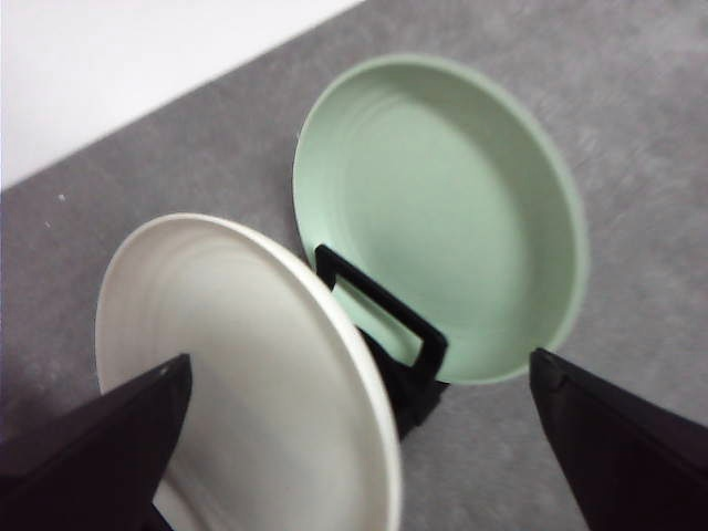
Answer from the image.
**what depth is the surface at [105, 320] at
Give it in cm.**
roughly 29.6 centimeters

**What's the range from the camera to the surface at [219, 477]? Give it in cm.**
roughly 27.8 centimeters

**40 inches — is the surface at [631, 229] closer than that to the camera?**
yes

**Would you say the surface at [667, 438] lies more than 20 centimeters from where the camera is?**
no

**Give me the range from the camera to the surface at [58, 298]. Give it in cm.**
roughly 40.5 centimeters

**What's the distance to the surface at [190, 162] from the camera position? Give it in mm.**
roughly 495 millimeters

